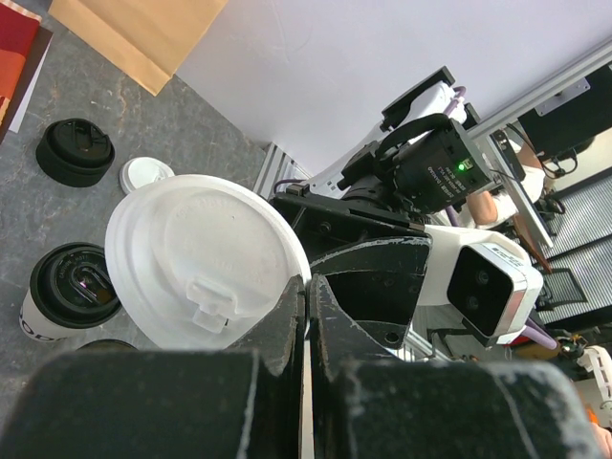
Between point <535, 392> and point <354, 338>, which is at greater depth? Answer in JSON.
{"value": "point <354, 338>"}
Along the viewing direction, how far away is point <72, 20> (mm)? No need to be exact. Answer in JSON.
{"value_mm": 651}
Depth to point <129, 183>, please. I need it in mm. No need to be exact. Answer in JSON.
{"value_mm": 587}
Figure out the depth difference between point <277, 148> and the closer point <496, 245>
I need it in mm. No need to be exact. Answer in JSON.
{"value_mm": 751}
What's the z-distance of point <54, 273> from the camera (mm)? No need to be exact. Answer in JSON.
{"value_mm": 352}
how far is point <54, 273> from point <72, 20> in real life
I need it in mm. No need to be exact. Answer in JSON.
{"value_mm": 537}
